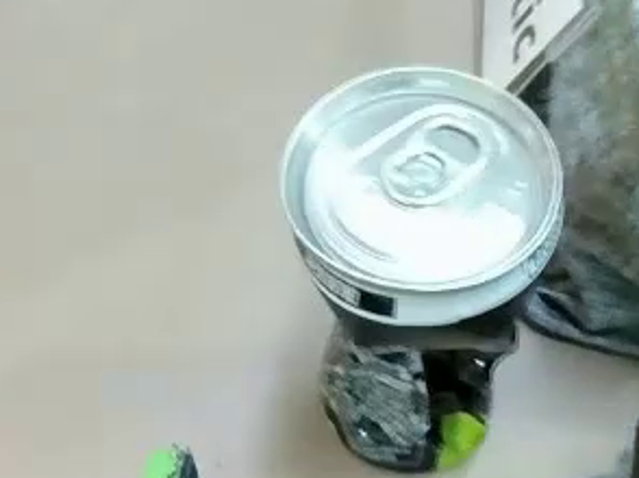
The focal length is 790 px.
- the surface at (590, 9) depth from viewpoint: 24.4cm.
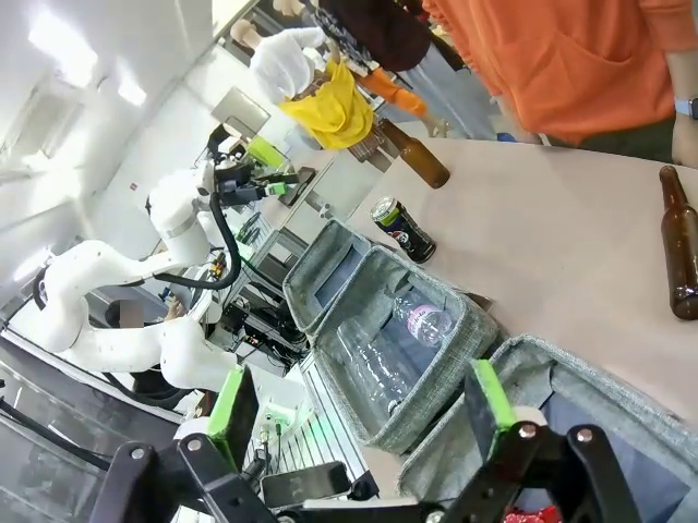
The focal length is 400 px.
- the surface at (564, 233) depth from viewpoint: 49.5cm.
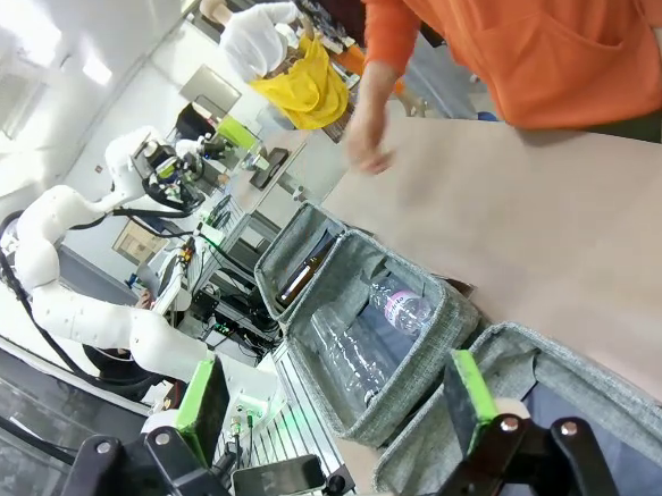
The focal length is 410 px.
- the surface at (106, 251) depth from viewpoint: 513.0cm.
